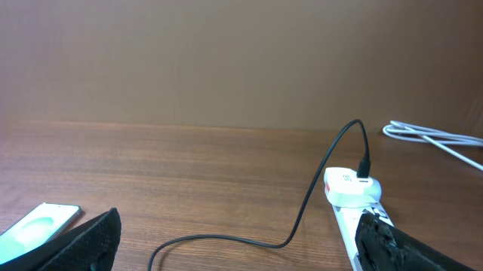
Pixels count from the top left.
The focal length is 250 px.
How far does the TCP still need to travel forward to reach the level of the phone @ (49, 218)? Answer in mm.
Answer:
Looks like 185 mm.
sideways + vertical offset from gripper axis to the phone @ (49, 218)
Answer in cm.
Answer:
Shift 26.6 cm left and 17.6 cm down.
